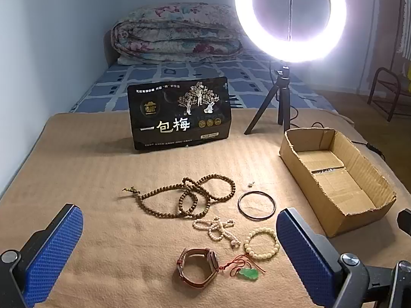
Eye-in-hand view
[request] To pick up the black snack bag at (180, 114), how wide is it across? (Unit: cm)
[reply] 15.2 cm
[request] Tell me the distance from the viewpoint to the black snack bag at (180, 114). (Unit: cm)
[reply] 53.7 cm
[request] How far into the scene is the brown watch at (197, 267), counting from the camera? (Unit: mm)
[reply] 309 mm
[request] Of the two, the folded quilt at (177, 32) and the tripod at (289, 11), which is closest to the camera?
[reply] the tripod
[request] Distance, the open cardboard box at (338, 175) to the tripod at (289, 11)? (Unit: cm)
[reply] 38.4 cm
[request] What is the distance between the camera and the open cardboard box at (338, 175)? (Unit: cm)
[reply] 44.5 cm
